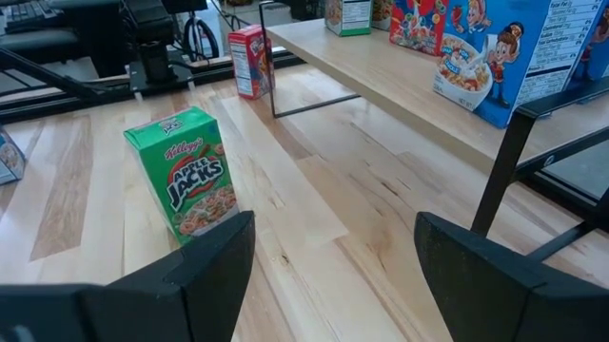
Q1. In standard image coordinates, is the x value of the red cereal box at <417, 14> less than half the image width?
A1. no

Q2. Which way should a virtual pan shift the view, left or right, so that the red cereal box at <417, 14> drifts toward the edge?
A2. left

